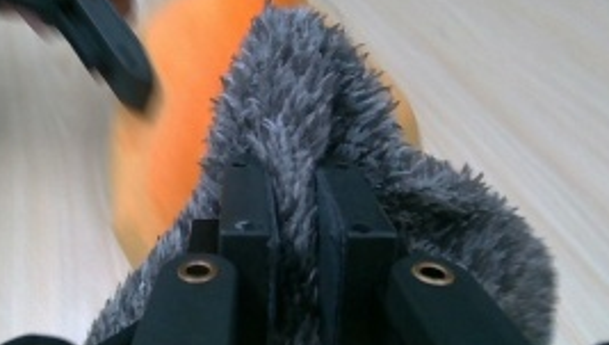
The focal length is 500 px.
how far apart the point at (231, 172) and the point at (457, 197)
A: 4.5 cm
B: 2.1 cm
A
How far into the scene is the point at (128, 83), counting from the camera?
A: 7.9 cm
B: 13.2 cm
B
Looking at this photo, would you say the point at (55, 113) is nearer to the camera than the point at (254, 140)?
A: No
B: Yes
A
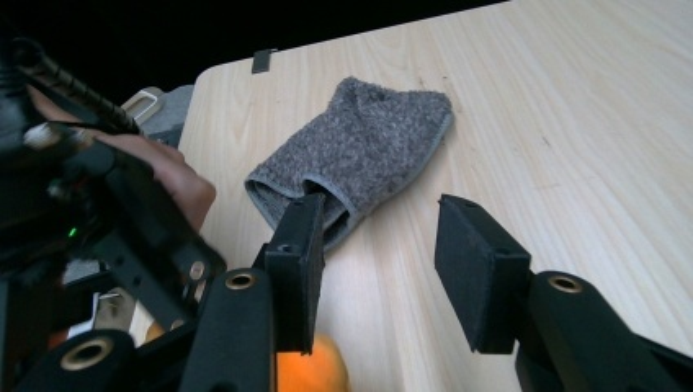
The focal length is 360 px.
how far apart the point at (188, 267) and the point at (327, 227)
A: 13.9 cm
B: 6.5 cm
C: 63.8 cm
D: 29.8 cm
A
How far into the scene is the point at (558, 206), counting from the camera?
A: 12.5 cm
B: 6.1 cm
C: 25.8 cm
D: 3.0 cm
C
Looking at this photo, would you say the point at (22, 270) is nearer to the camera than the point at (365, 54)?
A: No
B: Yes
B
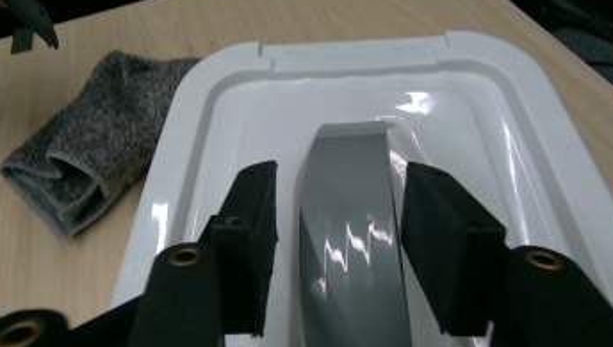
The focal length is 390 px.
how far apart the point at (45, 38) and the point at (341, 86)
A: 9.9 cm
B: 4.8 cm
C: 2.3 cm
D: 20.5 cm
D
How far into the scene is the point at (250, 198), counting from the camera?
A: 4.6 cm
B: 8.5 cm
C: 2.5 cm
D: 15.8 cm
B
Looking at this photo, would you say the point at (560, 11) is nearer to the camera than the point at (341, 86)?
A: Yes
B: No
B
